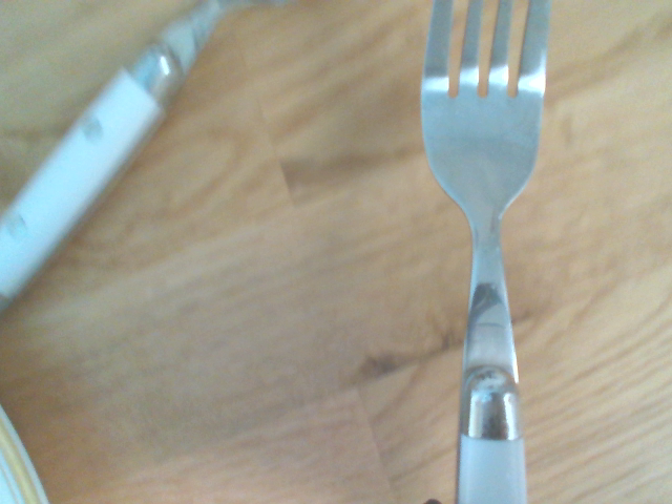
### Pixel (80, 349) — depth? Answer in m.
0.175 meters

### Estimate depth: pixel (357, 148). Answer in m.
0.172 meters

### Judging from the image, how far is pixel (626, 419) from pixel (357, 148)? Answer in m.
0.098 meters

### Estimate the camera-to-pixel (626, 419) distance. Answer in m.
0.163 meters

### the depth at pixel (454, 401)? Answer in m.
0.166 meters

